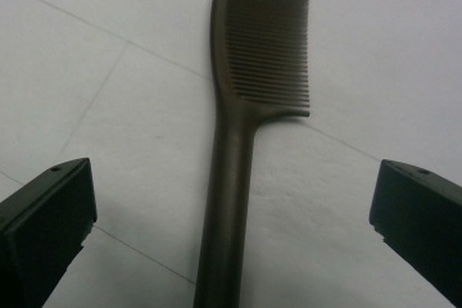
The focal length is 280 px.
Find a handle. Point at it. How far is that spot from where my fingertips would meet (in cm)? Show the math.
Where the fingertips would meet: pixel (228, 170), depth ~ 11.2 cm
Handle: pixel (223, 227), depth ~ 12.5 cm
Forward = object depth - fingertip depth = 12.5 - 11.2 = 1.3 cm
Right of the fingertips ~ -0.1 cm
Down from the fingertips ~ 2.7 cm
Distance = sqrt(forward**2 + right**2 + down**2) = sqrt(1.3**2 + (-0.1)**2 + 2.7**2) = 3.0 cm
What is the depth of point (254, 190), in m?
0.138
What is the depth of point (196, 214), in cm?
13.7
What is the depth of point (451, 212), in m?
0.065
